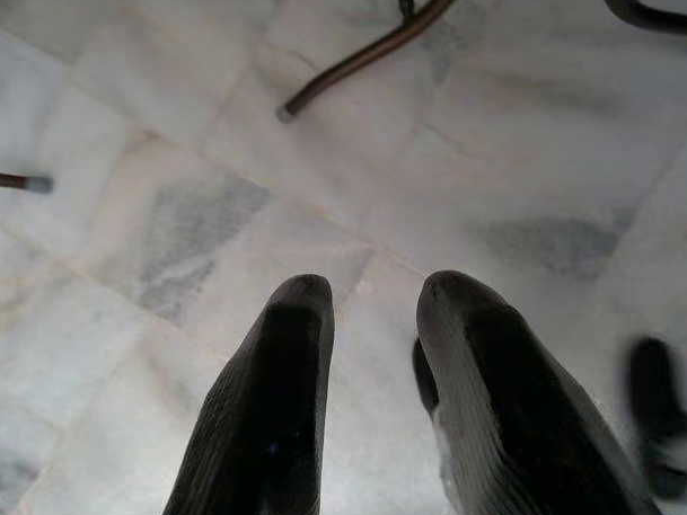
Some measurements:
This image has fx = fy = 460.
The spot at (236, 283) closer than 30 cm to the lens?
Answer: No
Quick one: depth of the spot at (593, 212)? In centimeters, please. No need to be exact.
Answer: 62 cm from the camera.
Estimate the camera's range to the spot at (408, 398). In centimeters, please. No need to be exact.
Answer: Maybe 63 cm.
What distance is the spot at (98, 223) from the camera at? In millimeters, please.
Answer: Close to 734 mm.
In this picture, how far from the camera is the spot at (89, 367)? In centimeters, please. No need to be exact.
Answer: 70 cm.
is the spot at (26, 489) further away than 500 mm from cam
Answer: Yes
